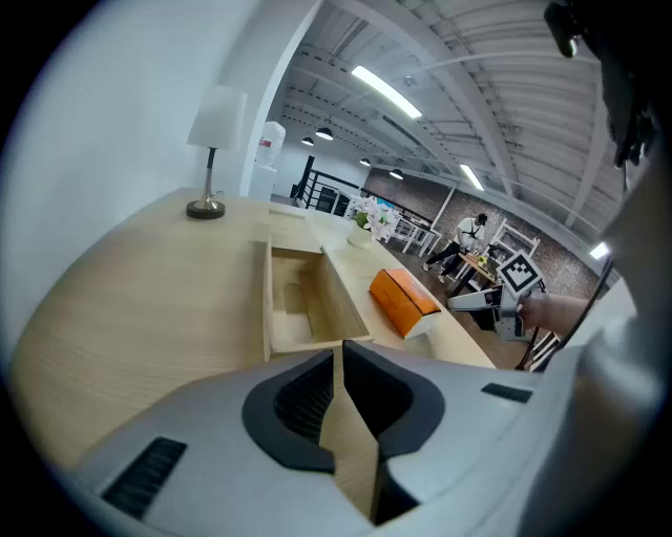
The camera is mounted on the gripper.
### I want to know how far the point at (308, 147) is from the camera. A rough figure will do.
approx. 455 centimetres

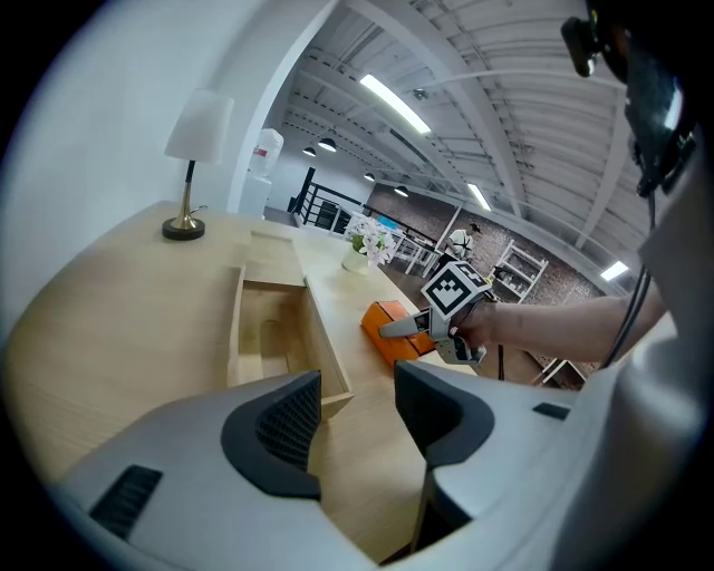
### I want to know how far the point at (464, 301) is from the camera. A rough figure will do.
approx. 22 centimetres

